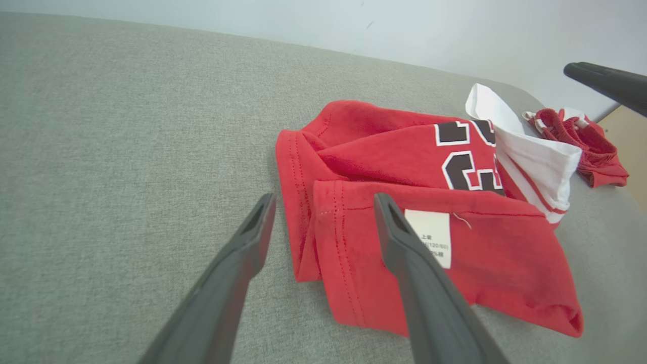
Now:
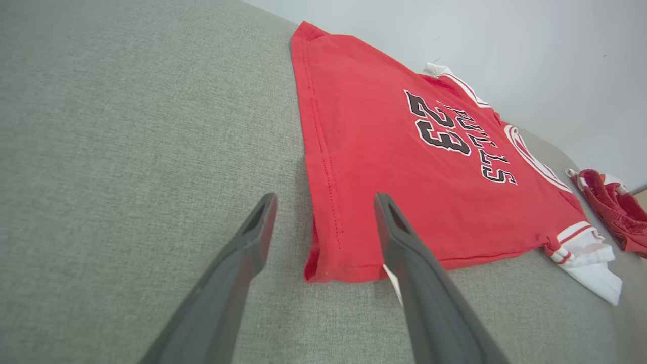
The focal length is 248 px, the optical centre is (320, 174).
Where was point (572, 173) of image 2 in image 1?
[529, 115]
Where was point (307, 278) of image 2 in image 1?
hidden
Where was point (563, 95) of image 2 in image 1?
[514, 29]
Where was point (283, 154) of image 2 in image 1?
[151, 207]
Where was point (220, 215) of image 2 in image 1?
[75, 304]
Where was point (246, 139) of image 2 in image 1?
[103, 203]
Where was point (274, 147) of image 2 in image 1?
[139, 202]
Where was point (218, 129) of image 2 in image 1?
[68, 200]
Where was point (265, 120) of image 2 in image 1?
[128, 171]
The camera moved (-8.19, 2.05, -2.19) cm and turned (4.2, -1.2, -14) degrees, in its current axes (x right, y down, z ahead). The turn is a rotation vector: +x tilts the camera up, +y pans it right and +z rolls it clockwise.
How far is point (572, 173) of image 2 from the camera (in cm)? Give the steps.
Same point in image 1: (529, 115)
Lens distortion: too large to triangulate
Estimated depth ≈ 44.0 cm
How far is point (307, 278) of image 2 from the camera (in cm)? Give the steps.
Same point in image 1: hidden, so can't triangulate
Estimated depth ≈ 14.2 cm
